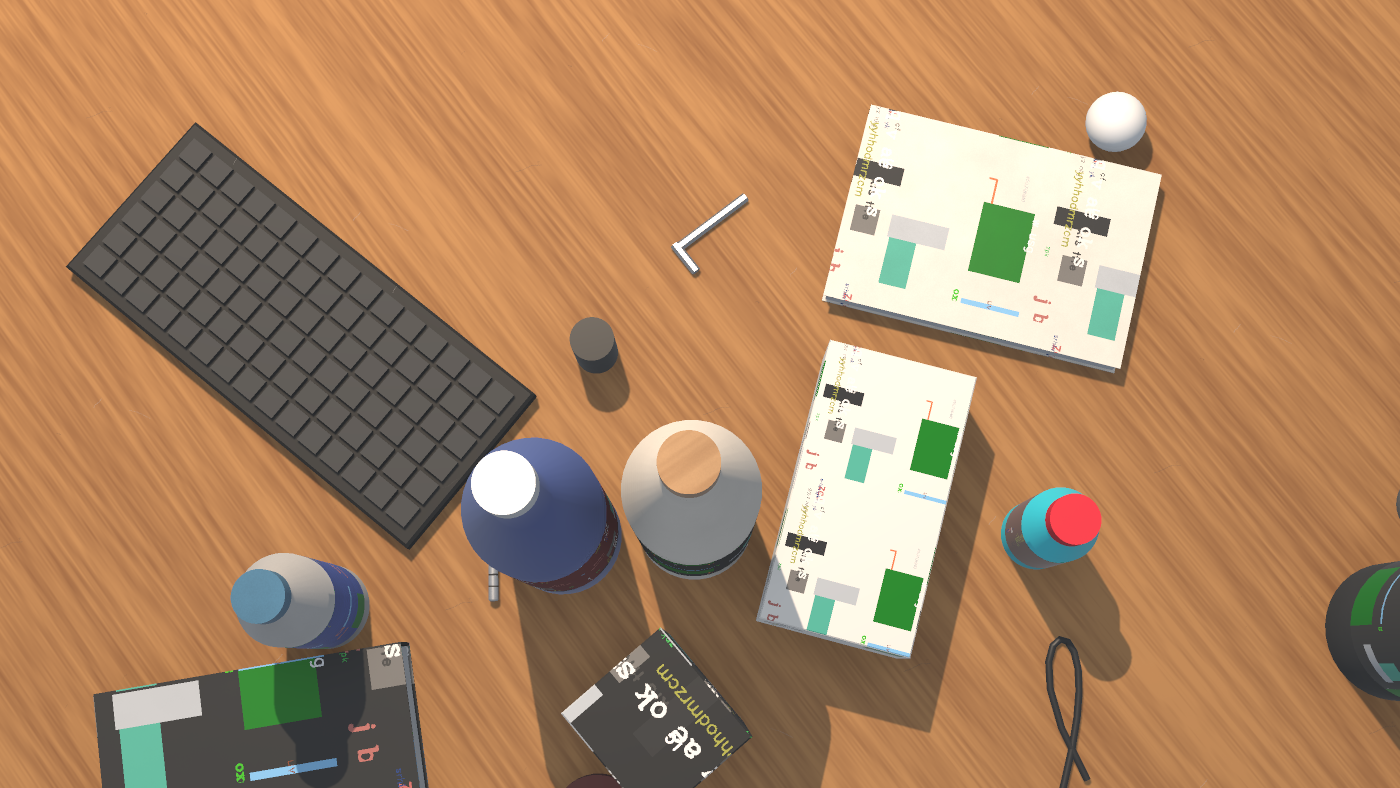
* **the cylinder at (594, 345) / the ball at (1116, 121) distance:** 0.375 meters
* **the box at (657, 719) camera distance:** 0.783 meters
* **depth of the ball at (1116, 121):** 1.011 meters
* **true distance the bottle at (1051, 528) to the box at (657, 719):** 0.267 meters
